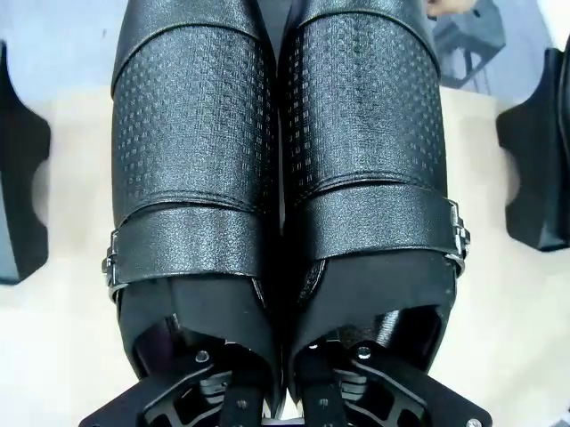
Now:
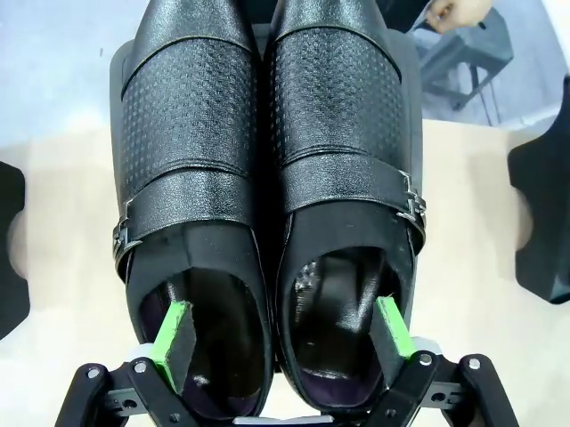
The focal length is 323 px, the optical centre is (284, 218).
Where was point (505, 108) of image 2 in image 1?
[497, 93]
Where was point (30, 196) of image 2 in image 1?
[54, 146]
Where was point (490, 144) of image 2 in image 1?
[479, 109]
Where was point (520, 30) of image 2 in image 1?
[514, 20]
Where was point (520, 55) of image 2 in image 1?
[512, 43]
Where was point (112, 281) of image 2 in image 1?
hidden
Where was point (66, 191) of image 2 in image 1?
[92, 141]
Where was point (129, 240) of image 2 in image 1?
moved
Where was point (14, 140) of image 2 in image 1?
[39, 97]
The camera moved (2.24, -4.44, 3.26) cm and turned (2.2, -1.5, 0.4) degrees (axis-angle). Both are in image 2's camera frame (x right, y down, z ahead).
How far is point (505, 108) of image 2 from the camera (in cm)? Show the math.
In image 1: (497, 93)
Lens distortion: too large to triangulate
Depth by eye ~ 124.7 cm
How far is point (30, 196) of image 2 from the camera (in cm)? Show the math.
In image 1: (54, 146)
Lens distortion: too large to triangulate
Depth by eye ~ 27.9 cm
